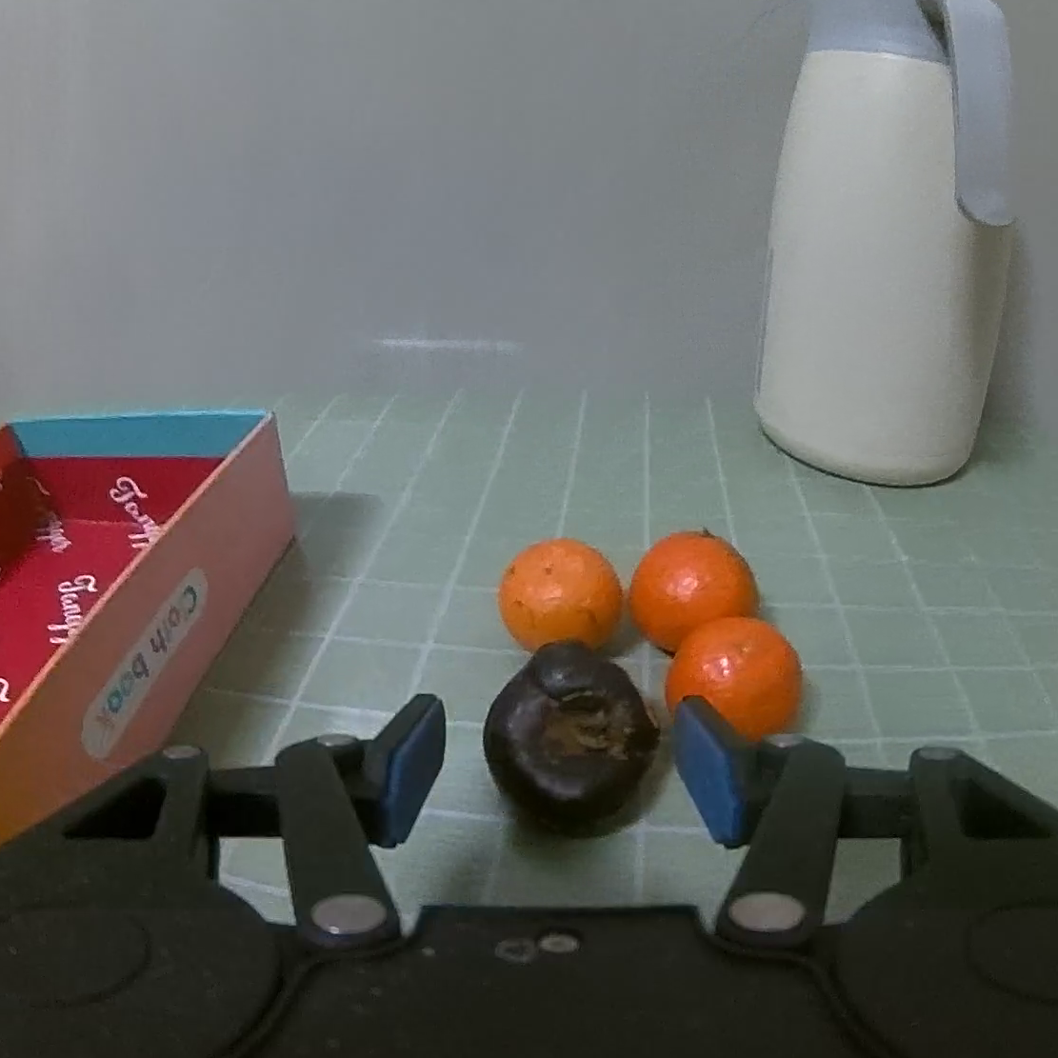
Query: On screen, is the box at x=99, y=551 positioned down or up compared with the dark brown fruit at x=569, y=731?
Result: Up
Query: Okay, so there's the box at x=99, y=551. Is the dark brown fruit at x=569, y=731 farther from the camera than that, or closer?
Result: Closer
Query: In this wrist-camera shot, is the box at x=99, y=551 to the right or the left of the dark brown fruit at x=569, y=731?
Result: Left
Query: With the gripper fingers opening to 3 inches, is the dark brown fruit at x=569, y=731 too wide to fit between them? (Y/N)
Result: N
